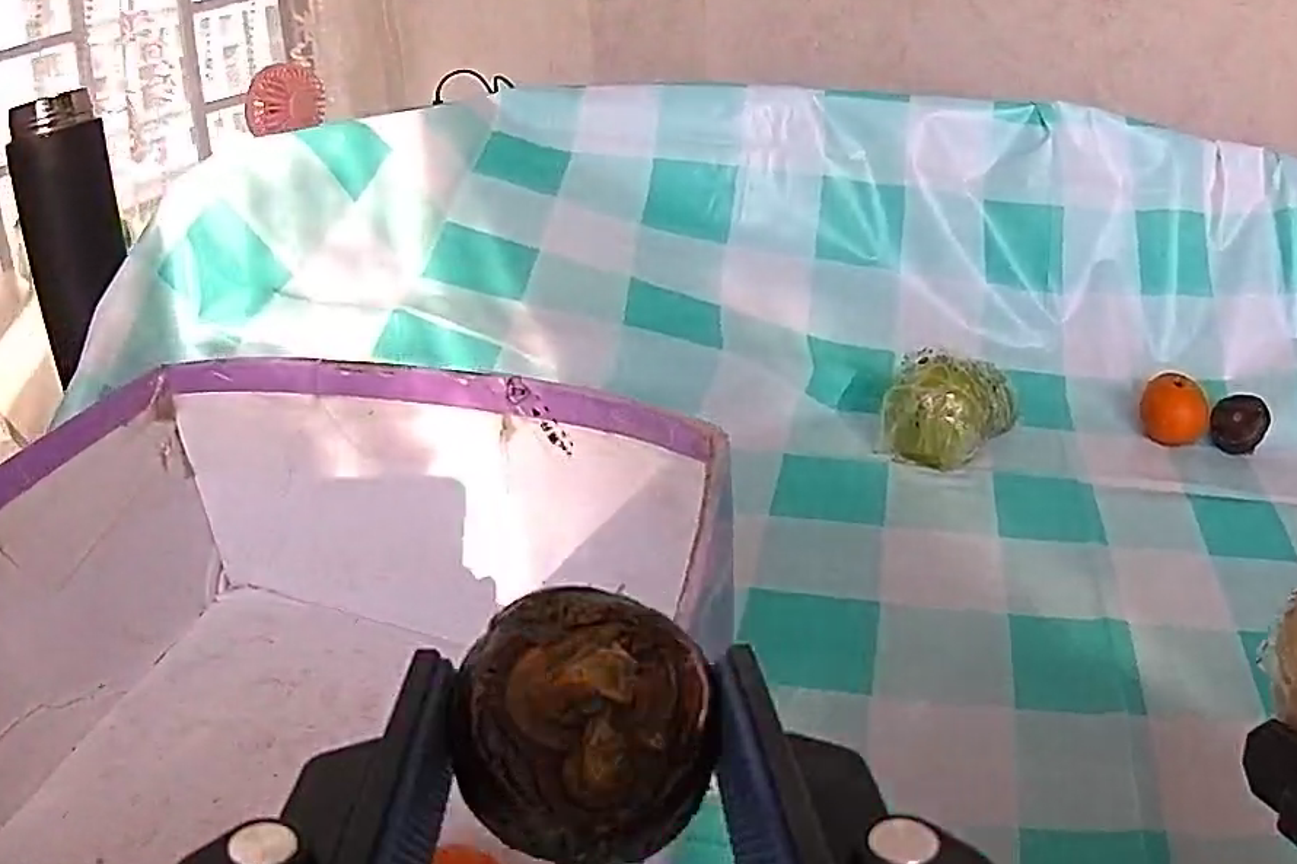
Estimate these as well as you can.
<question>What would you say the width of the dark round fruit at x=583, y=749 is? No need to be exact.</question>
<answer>approximately 3 cm</answer>
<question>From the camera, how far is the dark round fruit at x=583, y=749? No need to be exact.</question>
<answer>approximately 11 cm</answer>
